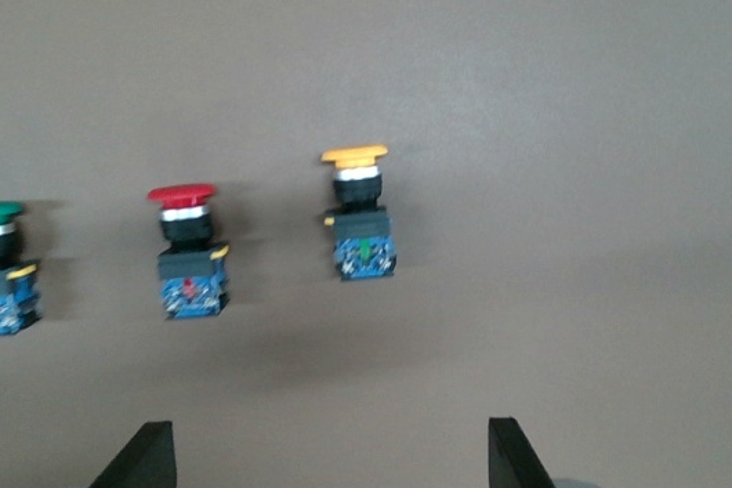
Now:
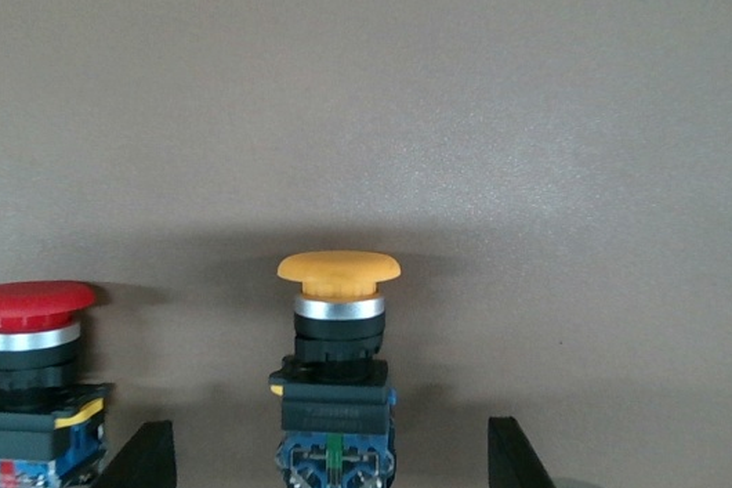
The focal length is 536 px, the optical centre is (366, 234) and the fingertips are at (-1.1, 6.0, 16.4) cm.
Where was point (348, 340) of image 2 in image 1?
[364, 189]
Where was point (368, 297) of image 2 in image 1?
[372, 165]
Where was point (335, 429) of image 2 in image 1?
[364, 236]
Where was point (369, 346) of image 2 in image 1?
[376, 191]
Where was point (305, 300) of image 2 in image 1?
[339, 171]
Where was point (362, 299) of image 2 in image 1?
[369, 166]
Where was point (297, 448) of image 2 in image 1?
[344, 249]
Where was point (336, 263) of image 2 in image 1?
[353, 149]
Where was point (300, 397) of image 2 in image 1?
[343, 222]
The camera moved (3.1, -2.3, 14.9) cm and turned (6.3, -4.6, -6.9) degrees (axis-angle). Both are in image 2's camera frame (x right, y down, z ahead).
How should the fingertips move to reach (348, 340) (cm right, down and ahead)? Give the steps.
In image 1: (364, 189)
Lens distortion: small
With the camera's turn undone = (364, 189) rotated by (-6.3, 4.6, 6.9) degrees = (409, 251)
Parallax in y = 251 − 340 = -89 px
Pixels from centre = 251 − 234 = 17 px
Depth = (focal length × move down − pixels from centre × move ahead) ÷ parallax = (536 × (-2.3) − 17 × 14.9) ÷ (-89) = (-1232.8 − 253.3) ÷ (-89) = -1486.1 ÷ (-89) = 16.7 cm
Right of the camera = (x − centre x) × depth ÷ focal length = (348 − 366) × 16.7 ÷ 536 = -0.6 cm
Down from the camera = (y − centre y) × depth ÷ focal length = (340 − 234) × 16.7 ÷ 536 = 3.3 cm
Offset = (right, down, depth) − fingertips = (-0.6, 3.3, 16.7) − (-1.1, 6.0, 16.4) = (0.5, -2.7, 0.3) cm
Would the fingertips close on that exact spot? no
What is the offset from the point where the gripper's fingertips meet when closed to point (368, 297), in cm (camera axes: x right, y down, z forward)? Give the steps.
In image 1: (372, 165)
Lens distortion: small
With the camera's turn undone = (372, 165) rotated by (-6.3, 4.6, 6.9) degrees = (420, 228)
Parallax in y = 228 − 297 = -69 px
Pixels from centre = 228 − 234 = -6 px
Depth = (focal length × move down − pixels from centre × move ahead) ÷ parallax = (536 × (-2.3) − (-6) × 14.9) ÷ (-69) = (-1232.8 − (-89.4)) ÷ (-69) = -1143.4 ÷ (-69) = 16.6 cm
Right of the camera = (x − centre x) × depth ÷ focal length = (368 − 366) × 16.6 ÷ 536 = 0.1 cm
Down from the camera = (y − centre y) × depth ÷ focal length = (297 − 234) × 16.6 ÷ 536 = 2.0 cm
Offset = (right, down, depth) − fingertips = (0.1, 2.0, 16.6) − (-1.1, 6.0, 16.4) = (1.2, -4.0, 0.2) cm
Would the fingertips close on that exact spot? no
